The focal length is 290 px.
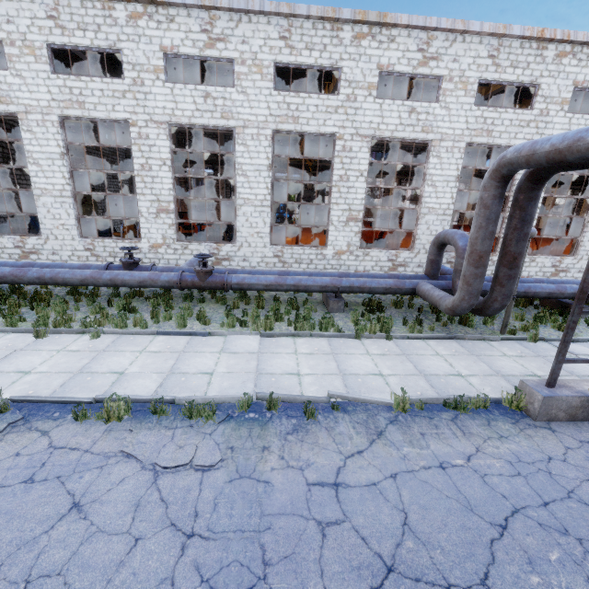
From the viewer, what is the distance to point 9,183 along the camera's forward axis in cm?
1614

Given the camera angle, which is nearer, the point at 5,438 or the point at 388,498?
the point at 388,498

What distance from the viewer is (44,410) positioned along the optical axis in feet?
17.7

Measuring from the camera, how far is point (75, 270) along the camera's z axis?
10211mm

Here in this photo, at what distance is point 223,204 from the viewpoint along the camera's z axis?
30391 millimetres

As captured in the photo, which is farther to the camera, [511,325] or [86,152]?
[86,152]

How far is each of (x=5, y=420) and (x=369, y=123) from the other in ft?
50.0

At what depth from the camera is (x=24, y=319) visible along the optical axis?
8.97 meters

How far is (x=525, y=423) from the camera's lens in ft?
18.6

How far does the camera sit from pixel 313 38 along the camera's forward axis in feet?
39.9

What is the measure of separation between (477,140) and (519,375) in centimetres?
1156

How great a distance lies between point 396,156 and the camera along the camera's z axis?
30.4 metres

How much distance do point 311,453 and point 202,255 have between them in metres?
7.93

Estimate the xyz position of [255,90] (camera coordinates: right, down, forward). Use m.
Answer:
(-1.67, -8.71, 12.58)

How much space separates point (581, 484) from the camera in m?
4.43

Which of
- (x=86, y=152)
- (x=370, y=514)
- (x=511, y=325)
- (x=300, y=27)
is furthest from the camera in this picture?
(x=86, y=152)

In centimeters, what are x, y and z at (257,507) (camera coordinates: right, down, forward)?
(-49, 280, 387)

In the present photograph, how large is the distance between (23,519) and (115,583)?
157cm

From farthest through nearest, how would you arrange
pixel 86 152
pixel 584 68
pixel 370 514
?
1. pixel 86 152
2. pixel 584 68
3. pixel 370 514

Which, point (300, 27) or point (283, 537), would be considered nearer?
point (283, 537)

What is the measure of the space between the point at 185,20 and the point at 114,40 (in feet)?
9.65

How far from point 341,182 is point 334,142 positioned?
1795 mm

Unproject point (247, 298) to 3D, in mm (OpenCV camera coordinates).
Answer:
(-1857, 162, 11539)
